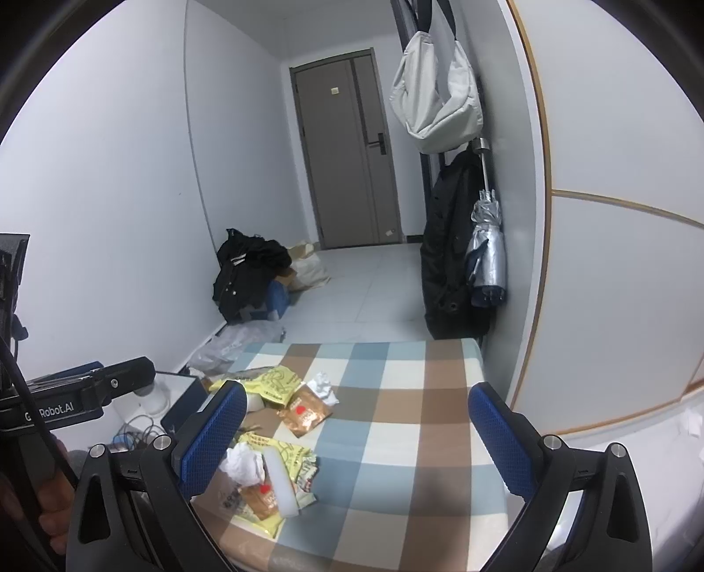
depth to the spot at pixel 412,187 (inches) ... 89.7
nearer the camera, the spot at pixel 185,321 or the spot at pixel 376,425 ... spot at pixel 376,425
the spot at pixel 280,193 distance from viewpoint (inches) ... 81.0
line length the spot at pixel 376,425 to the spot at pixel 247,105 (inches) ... 85.2
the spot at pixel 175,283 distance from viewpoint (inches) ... 41.9
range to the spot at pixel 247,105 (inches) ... 58.1
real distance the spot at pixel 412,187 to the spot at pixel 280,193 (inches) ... 46.3
